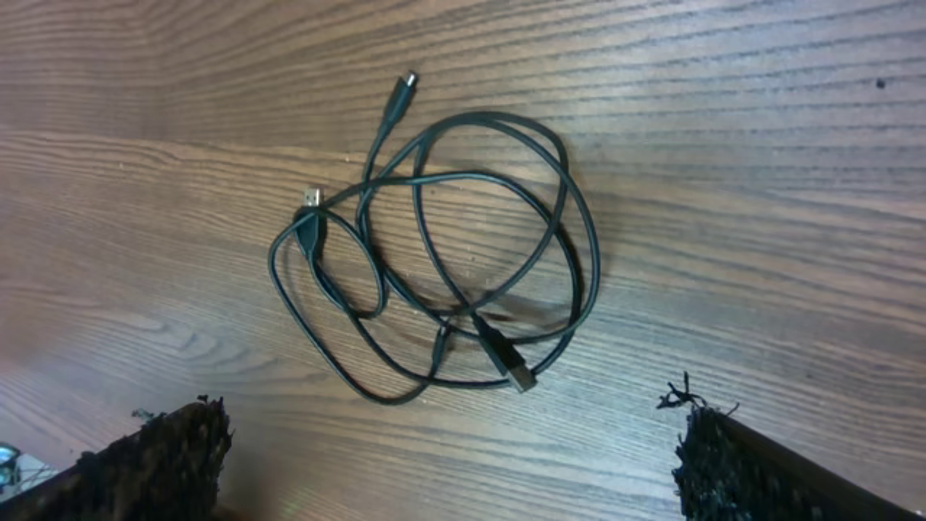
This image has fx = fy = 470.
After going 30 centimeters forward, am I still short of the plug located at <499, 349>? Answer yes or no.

no

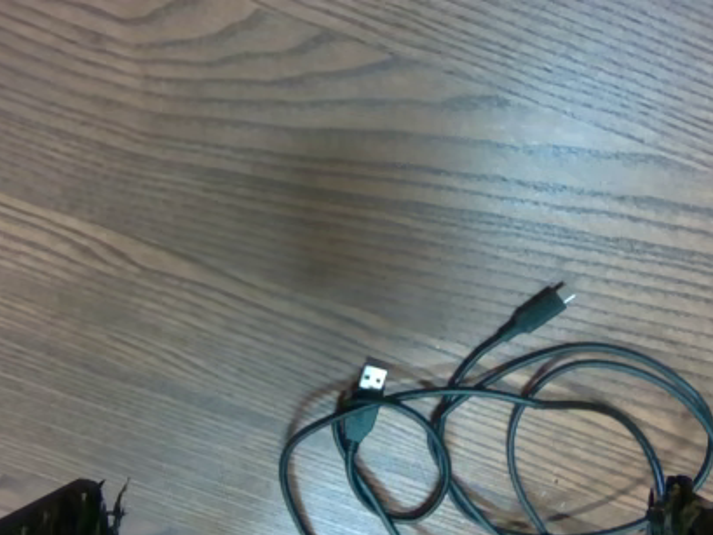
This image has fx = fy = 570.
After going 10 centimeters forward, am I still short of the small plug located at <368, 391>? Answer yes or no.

yes

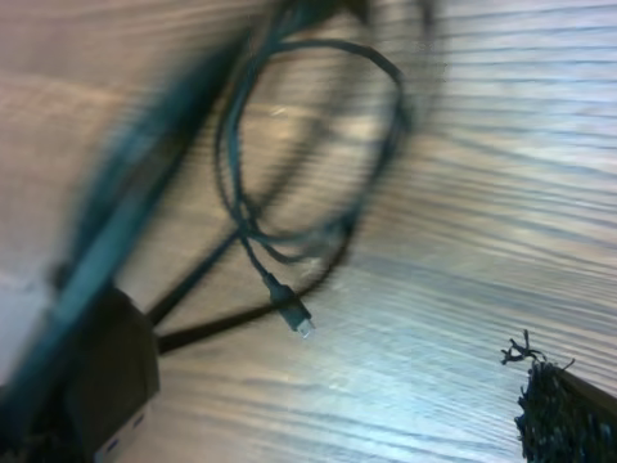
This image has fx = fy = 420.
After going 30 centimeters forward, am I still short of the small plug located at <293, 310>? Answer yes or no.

no

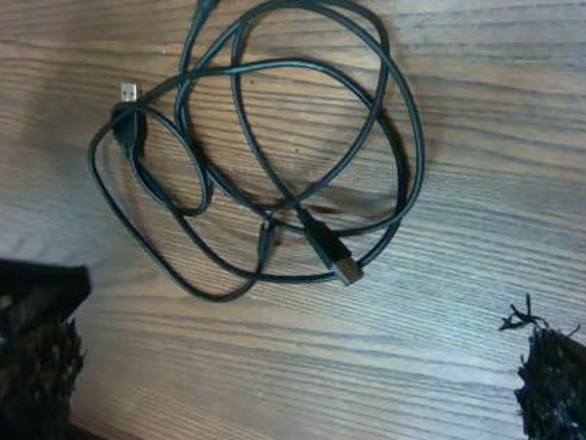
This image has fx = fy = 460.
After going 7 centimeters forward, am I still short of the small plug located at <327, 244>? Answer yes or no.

yes

